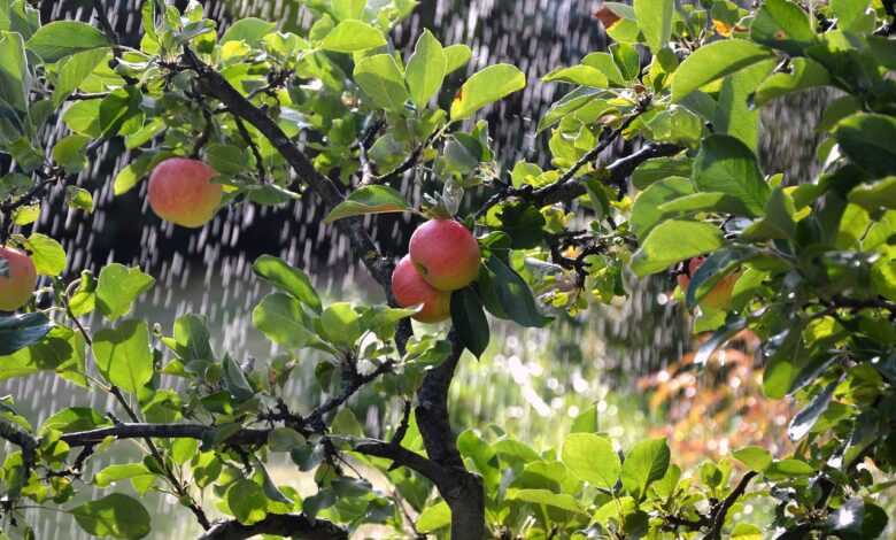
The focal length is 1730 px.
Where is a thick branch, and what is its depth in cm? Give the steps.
Position in the image: (296, 164)
Edges: (188, 49), (391, 277)
Apparent size = sqrt((391 - 188)^2 + (277 - 49)^2) = 305 px
Physical size ≈ 29.6 cm
Distance from the camera = focal length * physical size / apparent size = 1730 * 29.6 / 305 = 167.9 cm
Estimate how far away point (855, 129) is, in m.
1.15
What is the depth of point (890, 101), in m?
1.19
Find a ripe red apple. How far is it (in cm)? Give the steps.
Position in the image: (184, 192)
Edges: (153, 171), (215, 210)
Apparent size = sqrt((215 - 153)^2 + (210 - 171)^2) = 73 px
Physical size ≈ 7.7 cm
Distance from the camera = focal length * physical size / apparent size = 1730 * 7.7 / 73 = 182.5 cm
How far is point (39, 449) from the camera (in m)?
1.50
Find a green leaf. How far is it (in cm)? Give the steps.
Position in the image: (716, 64)
Edges: (672, 83), (761, 45)
Apparent size = sqrt((761 - 672)^2 + (83 - 45)^2) = 97 px
Physical size ≈ 6.8 cm
Distance from the camera = focal length * physical size / apparent size = 1730 * 6.8 / 97 = 121.3 cm
